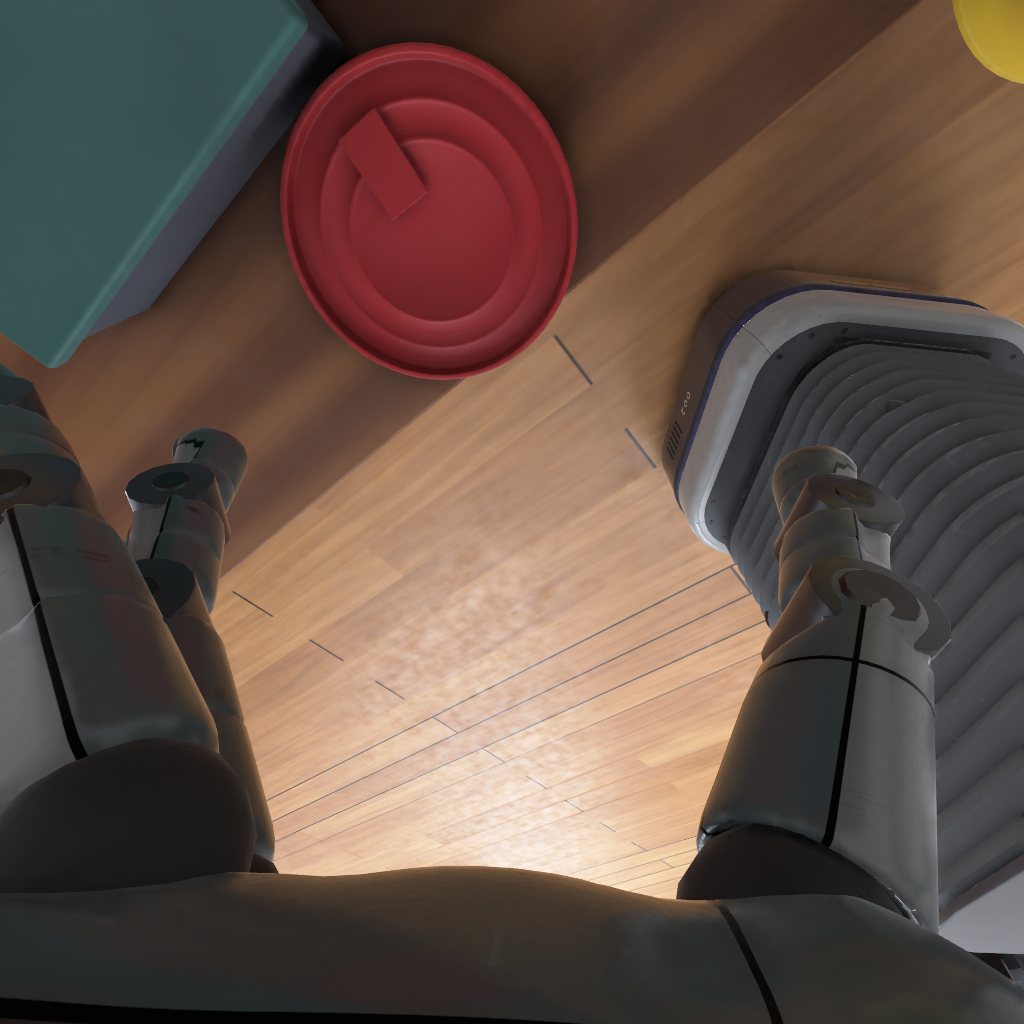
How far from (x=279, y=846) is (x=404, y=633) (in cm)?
167.7

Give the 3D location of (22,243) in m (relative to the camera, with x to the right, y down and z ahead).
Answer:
(-0.132, -0.072, 0.138)

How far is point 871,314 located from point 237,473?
2.894 feet

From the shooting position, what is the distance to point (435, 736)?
6.035ft

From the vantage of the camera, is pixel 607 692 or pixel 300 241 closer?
pixel 300 241

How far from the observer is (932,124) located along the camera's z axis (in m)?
0.805

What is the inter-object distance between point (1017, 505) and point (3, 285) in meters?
0.680

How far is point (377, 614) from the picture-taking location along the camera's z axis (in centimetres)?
146.5

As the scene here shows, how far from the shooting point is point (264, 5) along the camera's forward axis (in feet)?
0.362

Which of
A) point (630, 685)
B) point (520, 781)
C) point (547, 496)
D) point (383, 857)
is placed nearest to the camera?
point (547, 496)

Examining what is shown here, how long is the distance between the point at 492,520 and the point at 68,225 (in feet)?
3.729

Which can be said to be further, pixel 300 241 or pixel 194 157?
pixel 300 241

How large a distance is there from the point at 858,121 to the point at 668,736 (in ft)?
5.752

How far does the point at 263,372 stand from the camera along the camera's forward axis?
0.710 ft

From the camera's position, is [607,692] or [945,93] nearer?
[945,93]

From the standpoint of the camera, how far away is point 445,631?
1507mm

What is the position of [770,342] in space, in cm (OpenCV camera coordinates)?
(38.1, -25.0, 75.6)

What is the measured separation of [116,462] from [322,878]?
0.895 feet

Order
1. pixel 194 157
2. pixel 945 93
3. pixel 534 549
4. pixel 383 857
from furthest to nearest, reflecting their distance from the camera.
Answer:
pixel 383 857 → pixel 534 549 → pixel 945 93 → pixel 194 157

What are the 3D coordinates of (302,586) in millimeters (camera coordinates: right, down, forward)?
(-572, 203, 1400)

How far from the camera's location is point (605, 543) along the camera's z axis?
130.9 cm

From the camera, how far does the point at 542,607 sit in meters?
1.447

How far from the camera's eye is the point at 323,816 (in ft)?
7.257
